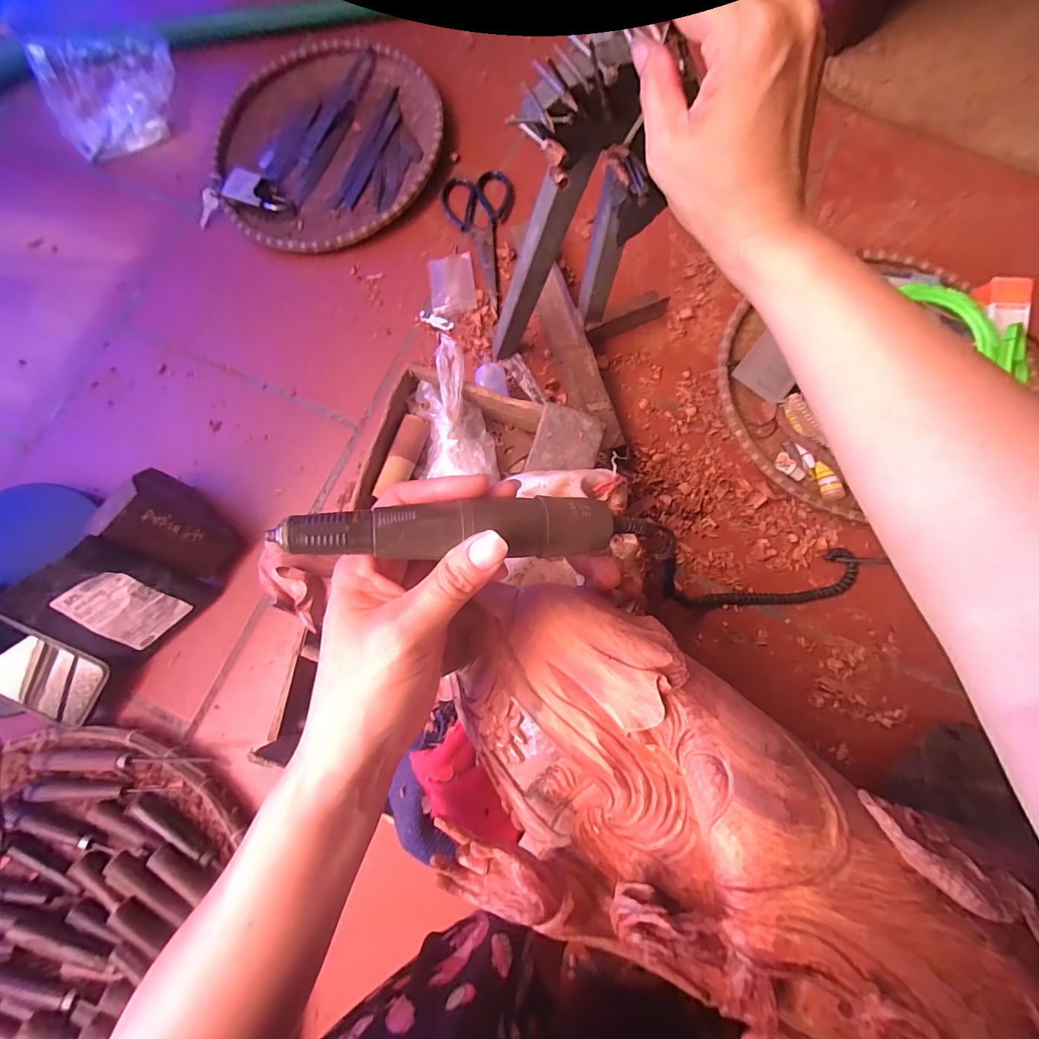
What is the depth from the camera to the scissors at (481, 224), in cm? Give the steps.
Edges: (440, 191), (498, 309)
Physical size across the view: about 18.1 cm
Size in pixels = sqrt((498 - 440)^2 + (309 - 191)^2) = 131 px
Focal length: about 450 px
Distance = focal length * physical size / size in pixels = 450 * 18.1 / 131 = 62.2 cm
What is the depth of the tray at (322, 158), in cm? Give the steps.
Edges: (214, 146), (441, 145)
Physical size across the view: about 32.7 cm
Size in pixels = sqrt((441 - 214)^2 + (146 - 145)^2) = 227 px
Distance = focal length * physical size / size in pixels = 450 * 32.7 / 227 = 64.8 cm
